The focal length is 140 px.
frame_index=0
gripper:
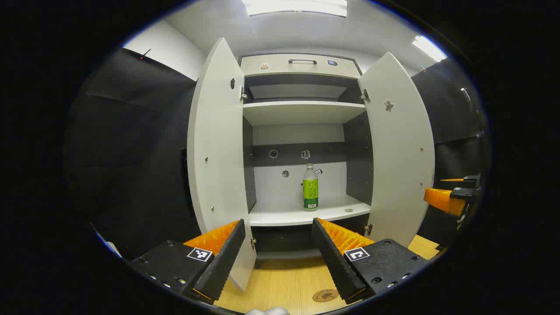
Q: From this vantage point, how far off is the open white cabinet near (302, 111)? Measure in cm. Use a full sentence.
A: Along the camera's viewing axis, the open white cabinet near (302, 111) is 50.6 cm out.
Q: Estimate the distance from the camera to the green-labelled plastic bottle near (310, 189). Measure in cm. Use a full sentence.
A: The green-labelled plastic bottle near (310, 189) is at a depth of 52.1 cm.
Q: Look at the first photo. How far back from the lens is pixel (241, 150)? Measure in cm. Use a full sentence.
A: The distance between the lens and pixel (241, 150) is 41.6 cm.
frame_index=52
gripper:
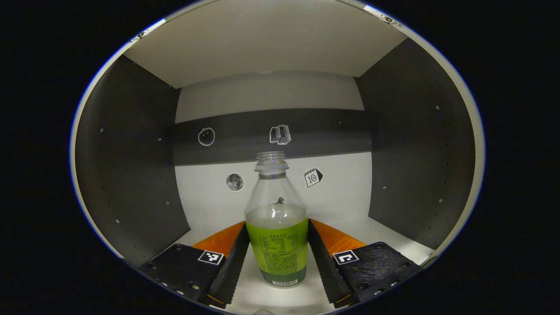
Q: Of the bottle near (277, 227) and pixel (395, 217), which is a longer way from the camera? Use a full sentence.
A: Checking the bottle near (277, 227) against pixel (395, 217), the farther from the camera turns out to be pixel (395, 217).
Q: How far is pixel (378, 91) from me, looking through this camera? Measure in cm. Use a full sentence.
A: The z-distance from the camera to pixel (378, 91) is 22.2 cm.
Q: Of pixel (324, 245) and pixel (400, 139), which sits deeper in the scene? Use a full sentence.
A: As for pixel (324, 245) and pixel (400, 139), the farther away is pixel (400, 139).
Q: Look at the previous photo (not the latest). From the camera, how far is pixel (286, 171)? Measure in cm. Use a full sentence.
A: The camera depth at pixel (286, 171) is 69.4 cm.
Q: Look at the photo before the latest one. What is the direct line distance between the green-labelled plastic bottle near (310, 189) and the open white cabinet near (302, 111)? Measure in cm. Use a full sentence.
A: Measured point to point, the green-labelled plastic bottle near (310, 189) and the open white cabinet near (302, 111) are 33.5 cm apart.
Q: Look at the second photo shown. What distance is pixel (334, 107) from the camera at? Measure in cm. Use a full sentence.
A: By my estimate, pixel (334, 107) is 28.5 cm from the camera.
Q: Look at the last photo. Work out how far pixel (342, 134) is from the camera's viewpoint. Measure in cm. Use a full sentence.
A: The camera depth at pixel (342, 134) is 29.0 cm.
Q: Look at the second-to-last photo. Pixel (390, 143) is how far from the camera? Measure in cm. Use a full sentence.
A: In camera coordinates, pixel (390, 143) has a depth of 33.8 cm.
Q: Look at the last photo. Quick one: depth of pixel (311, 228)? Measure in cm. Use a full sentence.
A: The camera is separated from pixel (311, 228) by 12.5 cm.
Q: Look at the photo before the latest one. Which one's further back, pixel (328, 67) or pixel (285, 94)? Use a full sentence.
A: Of pixel (328, 67) and pixel (285, 94), the more remote from the camera is pixel (285, 94).
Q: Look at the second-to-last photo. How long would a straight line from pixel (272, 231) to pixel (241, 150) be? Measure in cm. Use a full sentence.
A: The actual distance between pixel (272, 231) and pixel (241, 150) is close to 53.8 cm.
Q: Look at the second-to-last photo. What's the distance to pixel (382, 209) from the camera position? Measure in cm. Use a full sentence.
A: The estimated depth of pixel (382, 209) from the camera is 37.1 cm.
